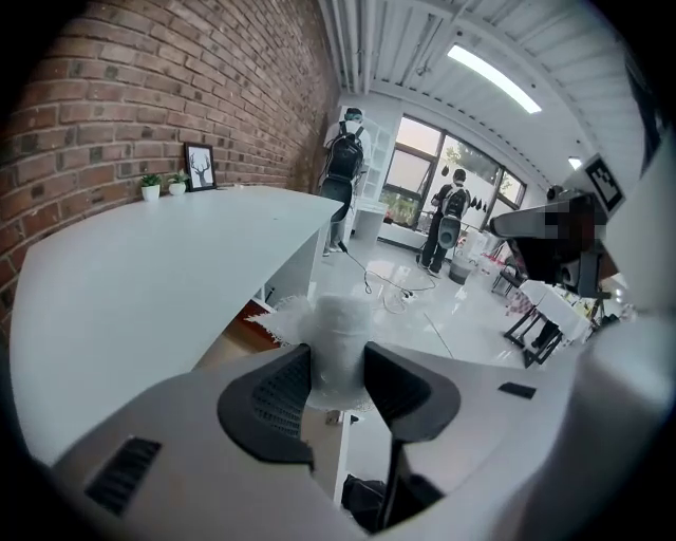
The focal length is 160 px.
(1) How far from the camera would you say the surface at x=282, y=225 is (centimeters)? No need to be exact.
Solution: I'd say 31cm.
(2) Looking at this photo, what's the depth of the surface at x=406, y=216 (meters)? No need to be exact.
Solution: Somewhere near 3.07m.
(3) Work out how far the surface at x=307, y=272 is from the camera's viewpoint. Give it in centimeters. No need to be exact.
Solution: Maybe 88cm.
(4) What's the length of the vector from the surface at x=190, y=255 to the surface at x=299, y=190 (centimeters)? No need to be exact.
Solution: Close to 197cm.
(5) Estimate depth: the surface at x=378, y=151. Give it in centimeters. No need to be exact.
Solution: Its depth is about 211cm.
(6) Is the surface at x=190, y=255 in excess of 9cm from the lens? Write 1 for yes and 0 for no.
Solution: 1
